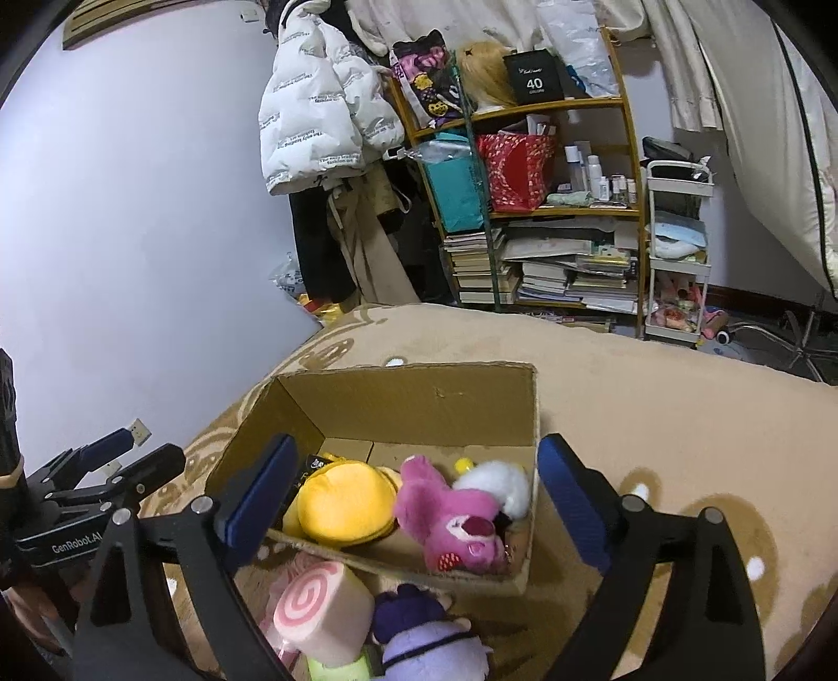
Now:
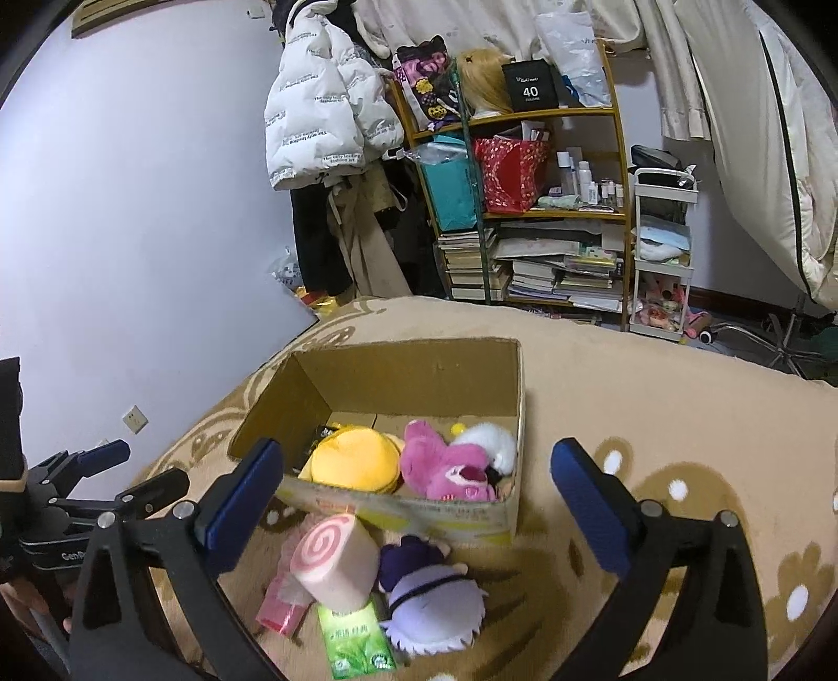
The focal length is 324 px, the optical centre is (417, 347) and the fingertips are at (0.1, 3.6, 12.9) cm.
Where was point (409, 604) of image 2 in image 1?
[404, 666]
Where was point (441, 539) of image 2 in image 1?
[442, 589]
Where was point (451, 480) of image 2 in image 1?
[453, 533]
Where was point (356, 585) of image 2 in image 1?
[345, 642]
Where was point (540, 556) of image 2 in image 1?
[553, 607]
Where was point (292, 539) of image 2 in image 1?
[281, 580]
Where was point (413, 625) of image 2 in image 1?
out of view
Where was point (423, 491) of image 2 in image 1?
[421, 543]
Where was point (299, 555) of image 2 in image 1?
[283, 607]
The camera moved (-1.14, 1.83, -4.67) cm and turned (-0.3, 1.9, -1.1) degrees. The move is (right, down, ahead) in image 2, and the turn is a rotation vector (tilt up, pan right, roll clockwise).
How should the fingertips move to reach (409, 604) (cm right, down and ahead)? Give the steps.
In image 1: (404, 666)
Lens distortion: too large to triangulate
Estimated depth ≈ 17.5 cm
Right of the camera ≈ -0.5 cm
Down from the camera ≈ 18.1 cm
From the fingertips = (right, down, depth) - fingertips = (-0.5, 18.1, 17.5) - (0.1, 3.6, 12.9) = (-0.6, 14.5, 4.6) cm
Between the fingers? no
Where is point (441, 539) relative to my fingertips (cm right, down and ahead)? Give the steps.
In image 1: (442, 589)
Lens distortion: too large to triangulate
Estimated depth ≈ 24.7 cm
Right of the camera ≈ 2.1 cm
Down from the camera ≈ 16.8 cm
From the fingertips = (right, down, depth) - fingertips = (2.1, 16.8, 24.7) - (0.1, 3.6, 12.9) = (2.0, 13.2, 11.8) cm
Between the fingers? no
